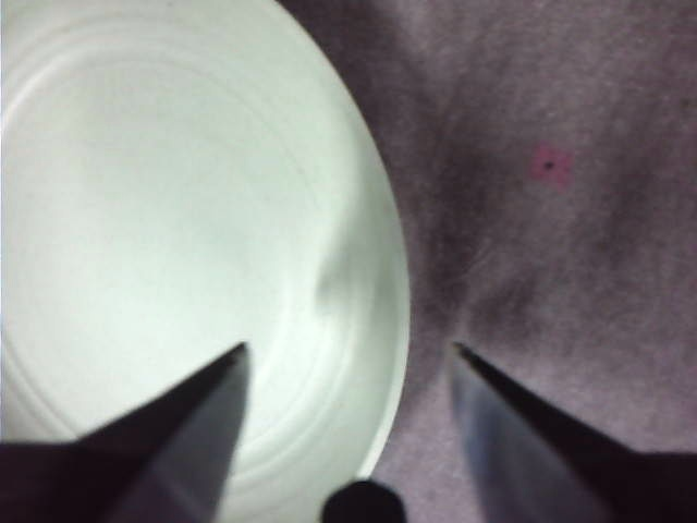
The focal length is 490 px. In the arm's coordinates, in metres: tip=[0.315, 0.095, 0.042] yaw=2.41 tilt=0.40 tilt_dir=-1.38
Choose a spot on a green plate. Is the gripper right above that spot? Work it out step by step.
Green plate: pixel (163, 218)
Where the gripper would land: (392, 342)
Gap right in the picture ≈ -0.082 m
Gap up in the picture ≈ 0.037 m
Picture right, in the arm's axes = (cos(yaw), sin(yaw)) = (cos(2.41), sin(2.41)) = (-0.744, 0.668)
Picture up, in the arm's axes = (-sin(yaw), cos(yaw)) = (-0.668, -0.744)
Move = gap right · picture right + gap up · picture up = -0.082 · (-0.744, 0.668) + 0.037 · (-0.668, -0.744) = (0.036, -0.082) m
Target = tip + move = (0.315, 0.095) + (0.036, -0.082) = (0.351, 0.013) m
Length of the move = √(0.036² + (-0.082)²) = 0.090 m
Lined up (within 0.02 m)? 0.090 ≥ 0.02, so no
